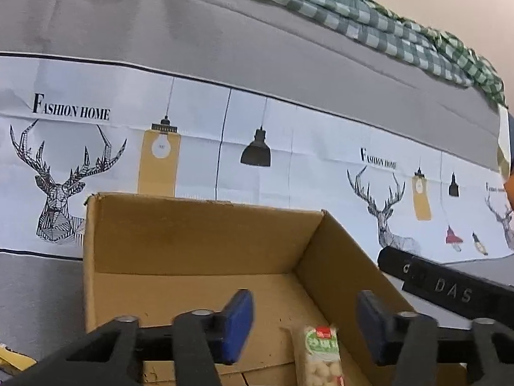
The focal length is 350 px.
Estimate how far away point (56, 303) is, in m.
0.288
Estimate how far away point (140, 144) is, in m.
0.467
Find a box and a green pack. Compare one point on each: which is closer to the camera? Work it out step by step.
Box: pixel (204, 239), depth ≈ 36.3 cm
Green pack: pixel (321, 358), depth ≈ 32.3 cm
Depths: 32.3 < 36.3
Closer to the camera: green pack
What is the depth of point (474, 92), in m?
0.977
